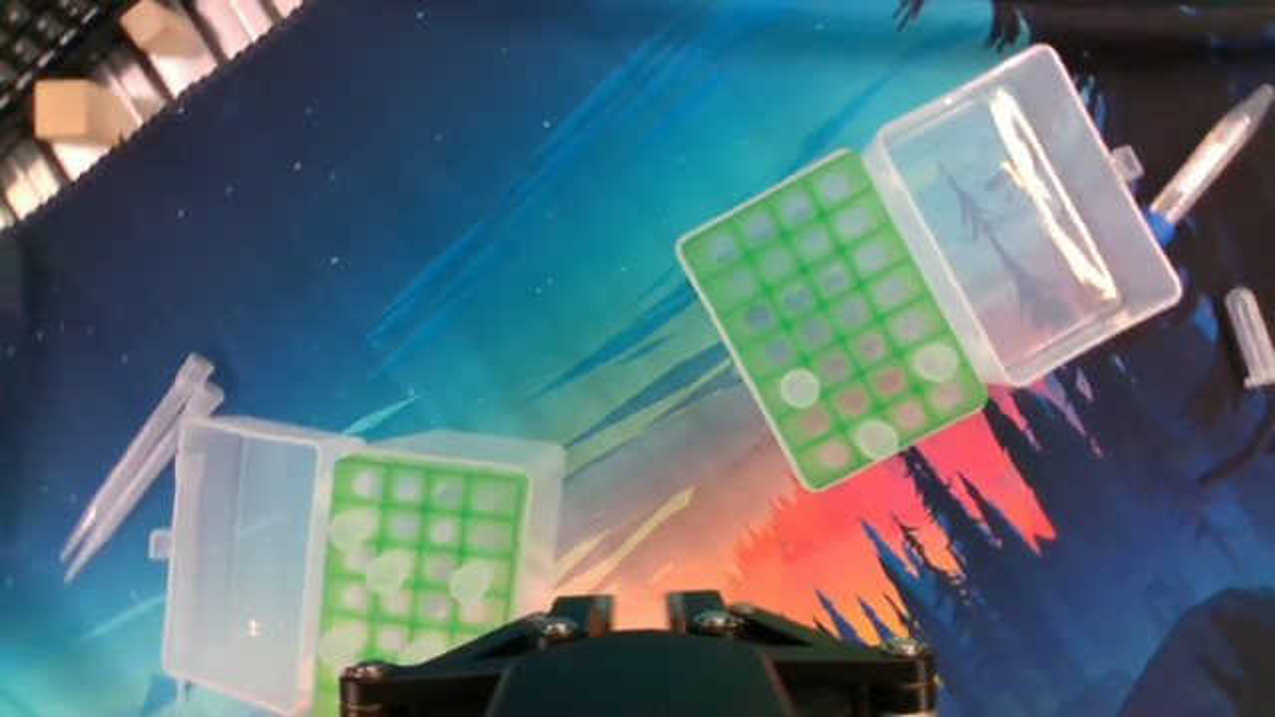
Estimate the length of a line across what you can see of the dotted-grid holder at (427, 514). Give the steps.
Physical size ≈ 8.4 cm
Opposite edges: (325, 582), (513, 602)
Size in pixels = √((513 - 325)² + (602 - 582)²) = 189 px
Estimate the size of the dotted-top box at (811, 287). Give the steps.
Physical size ≈ 12.1 cm
Opposite edges: (761, 196), (901, 449)
Size in pixels = √((901 - 761)² + (449 - 196)²) = 289 px
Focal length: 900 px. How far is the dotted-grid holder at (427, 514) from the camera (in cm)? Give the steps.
Depth = focal length × physical size / size in pixels = 900 × 8.4 / 189 = 40.0 cm
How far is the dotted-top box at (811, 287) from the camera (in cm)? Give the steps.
Depth = focal length × physical size / size in pixels = 900 × 12.1 / 289 = 37.7 cm
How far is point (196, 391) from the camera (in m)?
0.535
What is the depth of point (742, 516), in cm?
52.0
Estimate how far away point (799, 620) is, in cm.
51.7
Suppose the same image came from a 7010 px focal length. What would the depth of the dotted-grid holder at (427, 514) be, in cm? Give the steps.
Depth = focal length × physical size / size in pixels = 7010 × 8.4 / 189 = 311.6 cm
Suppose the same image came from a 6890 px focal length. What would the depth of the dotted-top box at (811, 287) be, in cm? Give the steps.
Depth = focal length × physical size / size in pixels = 6890 × 12.1 / 289 = 288.5 cm
